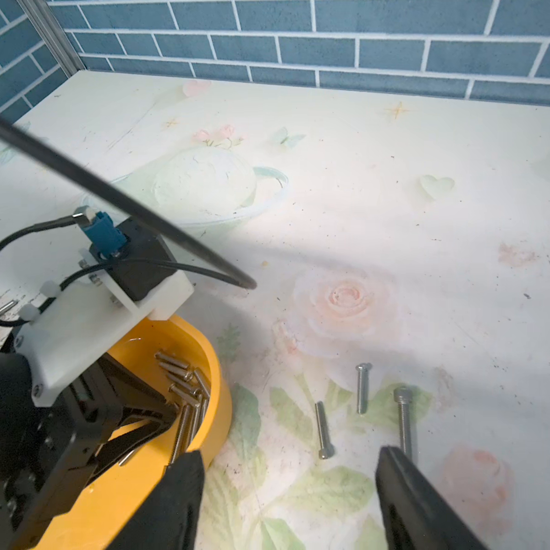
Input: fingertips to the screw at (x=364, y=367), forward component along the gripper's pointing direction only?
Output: 12.9 cm
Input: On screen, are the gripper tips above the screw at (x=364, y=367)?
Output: No
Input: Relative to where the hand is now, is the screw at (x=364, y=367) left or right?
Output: Right
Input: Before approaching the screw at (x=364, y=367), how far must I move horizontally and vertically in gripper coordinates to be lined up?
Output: 6.4 cm right, then 7.5 cm down
